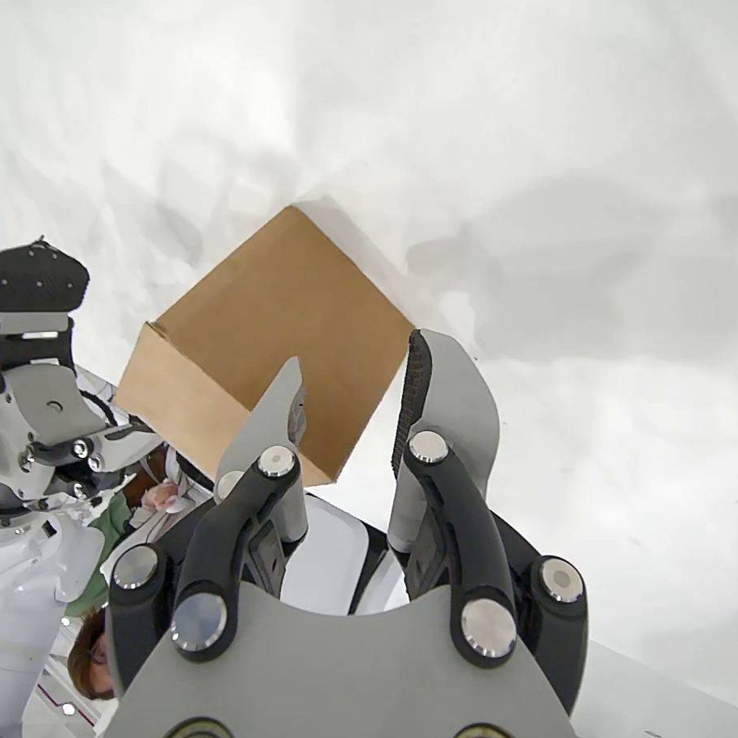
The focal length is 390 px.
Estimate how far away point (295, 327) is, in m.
0.144
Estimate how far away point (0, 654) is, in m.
0.416
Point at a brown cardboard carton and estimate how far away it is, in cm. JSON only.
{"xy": [287, 294], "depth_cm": 14.6}
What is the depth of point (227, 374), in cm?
12.8
